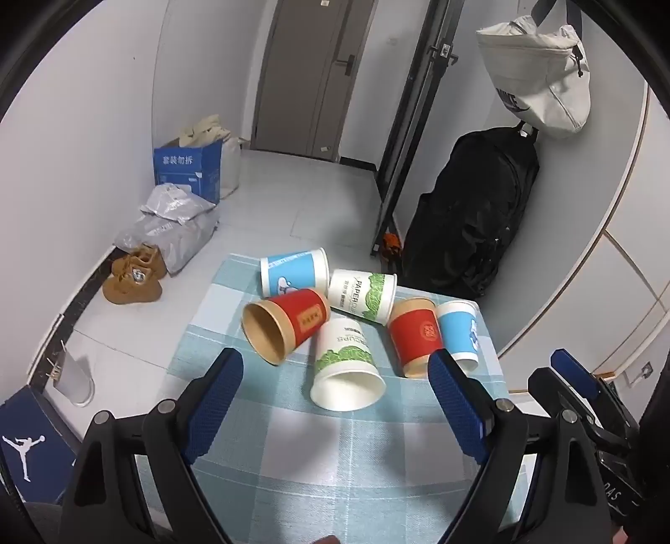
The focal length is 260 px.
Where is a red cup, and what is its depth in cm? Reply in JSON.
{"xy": [289, 327], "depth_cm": 23.4}
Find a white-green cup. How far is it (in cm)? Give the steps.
Location: (362, 295)
Opposite edges: (328, 286), (394, 301)
Apparent size = √((394 − 328)² + (301 − 286)²) = 68 px
Actual size ≈ 8.0 cm
Distance from the camera = focal length × actual size / apparent size = 260 × 8.0 / 68 = 30.6 cm
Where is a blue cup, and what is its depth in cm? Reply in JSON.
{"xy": [461, 335], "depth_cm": 27.6}
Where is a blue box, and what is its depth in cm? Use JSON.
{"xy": [189, 168], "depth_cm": 91.5}
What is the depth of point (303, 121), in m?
1.927
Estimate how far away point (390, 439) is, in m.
0.222
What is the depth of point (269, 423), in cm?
21.3
